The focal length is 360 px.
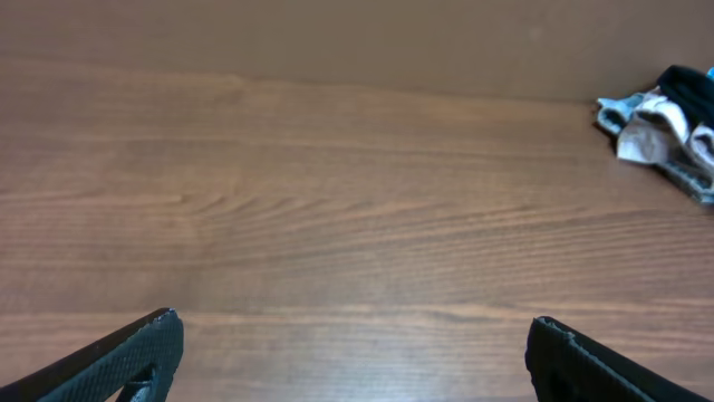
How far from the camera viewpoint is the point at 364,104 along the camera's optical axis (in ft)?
1.705

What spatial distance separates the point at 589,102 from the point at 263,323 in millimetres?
648

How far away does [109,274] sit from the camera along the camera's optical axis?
0.909 feet

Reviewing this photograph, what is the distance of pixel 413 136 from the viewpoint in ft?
1.566

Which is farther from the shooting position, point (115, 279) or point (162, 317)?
point (115, 279)

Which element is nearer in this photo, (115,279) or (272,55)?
(115,279)

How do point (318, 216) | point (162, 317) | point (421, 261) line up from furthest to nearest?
point (318, 216) > point (421, 261) > point (162, 317)

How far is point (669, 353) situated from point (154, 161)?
0.505m

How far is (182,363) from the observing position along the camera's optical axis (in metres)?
0.240

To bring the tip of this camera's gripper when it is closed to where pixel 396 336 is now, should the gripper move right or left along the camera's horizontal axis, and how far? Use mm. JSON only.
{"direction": "right", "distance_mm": 30}

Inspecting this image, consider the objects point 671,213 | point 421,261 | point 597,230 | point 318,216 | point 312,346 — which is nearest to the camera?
point 312,346

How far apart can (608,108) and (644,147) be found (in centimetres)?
9.1

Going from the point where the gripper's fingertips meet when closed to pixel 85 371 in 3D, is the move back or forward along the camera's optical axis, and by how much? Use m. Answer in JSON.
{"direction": "back", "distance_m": 0.032}

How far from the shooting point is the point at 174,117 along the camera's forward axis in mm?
433

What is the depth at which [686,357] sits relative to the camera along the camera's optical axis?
0.977 feet

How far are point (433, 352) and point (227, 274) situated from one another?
6.79 inches

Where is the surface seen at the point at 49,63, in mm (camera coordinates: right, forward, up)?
(-413, 481, 186)

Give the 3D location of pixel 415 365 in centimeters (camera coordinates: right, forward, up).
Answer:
(4.2, 26.2, -11.8)

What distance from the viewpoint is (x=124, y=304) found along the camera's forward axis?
262mm

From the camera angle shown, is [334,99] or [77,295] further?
[334,99]

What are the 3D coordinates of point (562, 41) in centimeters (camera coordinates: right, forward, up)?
(30.6, 53.7, 23.9)

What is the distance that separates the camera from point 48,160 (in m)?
0.354

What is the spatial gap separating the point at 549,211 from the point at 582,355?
375 millimetres

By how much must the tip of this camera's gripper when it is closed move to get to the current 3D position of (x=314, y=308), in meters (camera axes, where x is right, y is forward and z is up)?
(-0.033, 0.187, -0.049)

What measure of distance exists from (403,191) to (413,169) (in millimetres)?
44

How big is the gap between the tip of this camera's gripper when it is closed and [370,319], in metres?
0.196

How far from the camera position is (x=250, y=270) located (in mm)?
297
